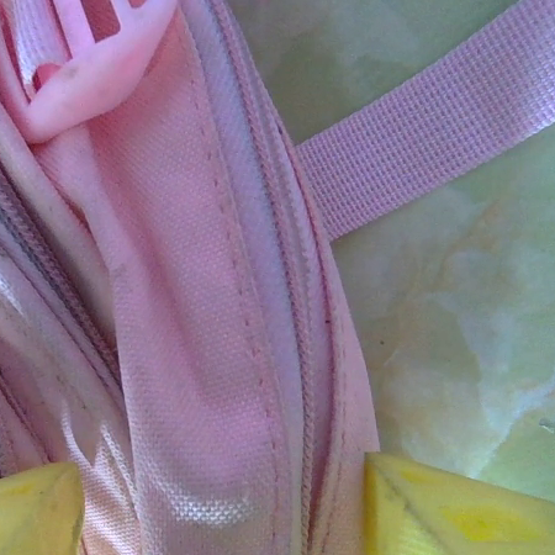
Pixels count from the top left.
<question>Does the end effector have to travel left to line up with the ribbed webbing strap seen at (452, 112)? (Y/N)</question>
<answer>N</answer>
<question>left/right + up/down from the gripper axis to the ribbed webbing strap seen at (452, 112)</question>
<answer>right by 5.4 cm and up by 6.4 cm</answer>
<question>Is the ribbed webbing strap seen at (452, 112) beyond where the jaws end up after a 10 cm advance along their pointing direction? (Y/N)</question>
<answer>N</answer>
